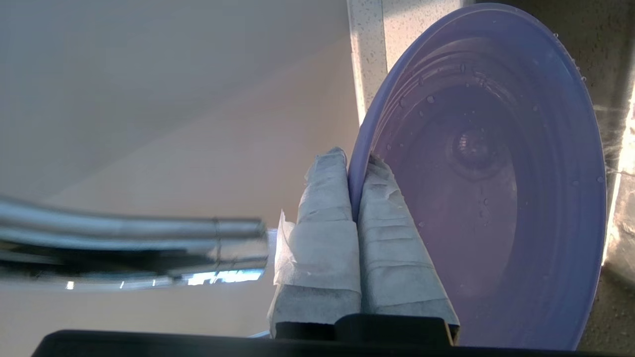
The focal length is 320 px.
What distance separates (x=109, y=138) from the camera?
1.392 ft

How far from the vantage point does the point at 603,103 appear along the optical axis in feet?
1.221

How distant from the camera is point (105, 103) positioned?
41.3 centimetres

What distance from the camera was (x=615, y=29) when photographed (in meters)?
0.333

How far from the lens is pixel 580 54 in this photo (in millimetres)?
351

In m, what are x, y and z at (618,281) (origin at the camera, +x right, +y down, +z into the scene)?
(0.390, 0.133, 0.405)

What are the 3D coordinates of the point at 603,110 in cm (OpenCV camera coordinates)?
(34.2, -8.2, 37.5)

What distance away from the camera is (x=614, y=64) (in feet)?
1.144

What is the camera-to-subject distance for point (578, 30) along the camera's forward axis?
1.101 feet

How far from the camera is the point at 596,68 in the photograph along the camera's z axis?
1.174 ft

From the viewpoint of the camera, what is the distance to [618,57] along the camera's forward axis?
1.132ft
